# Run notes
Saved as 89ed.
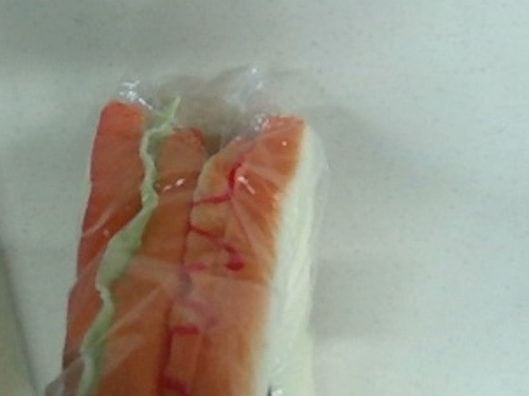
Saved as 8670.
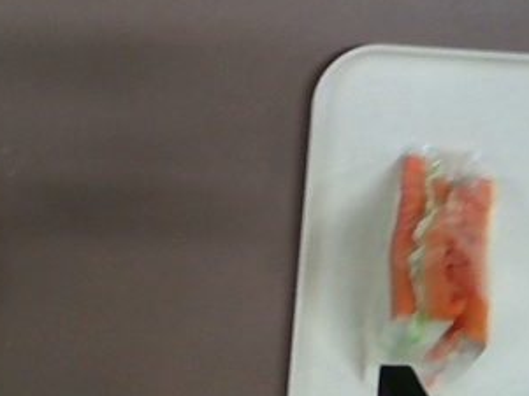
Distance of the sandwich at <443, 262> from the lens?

370 mm

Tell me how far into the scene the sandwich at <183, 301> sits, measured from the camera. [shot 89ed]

121 mm

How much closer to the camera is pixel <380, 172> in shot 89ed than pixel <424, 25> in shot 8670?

172 mm

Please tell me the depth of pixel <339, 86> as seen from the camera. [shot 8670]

375 mm

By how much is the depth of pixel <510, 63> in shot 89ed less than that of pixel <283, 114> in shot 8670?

201 mm

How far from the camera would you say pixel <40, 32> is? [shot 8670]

370 mm

